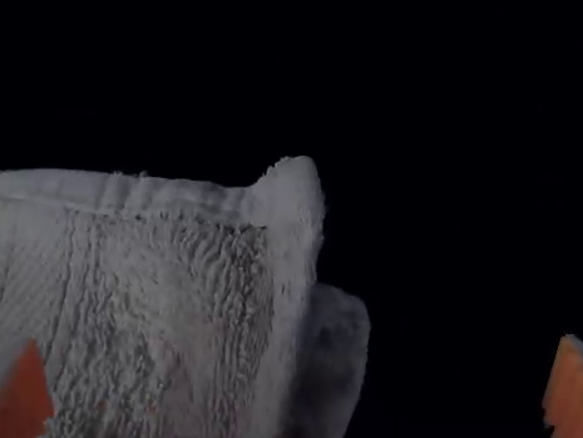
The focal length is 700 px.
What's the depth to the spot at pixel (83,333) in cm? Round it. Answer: 19
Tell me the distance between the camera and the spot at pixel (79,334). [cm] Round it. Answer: 19
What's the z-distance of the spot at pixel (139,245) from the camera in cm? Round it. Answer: 19
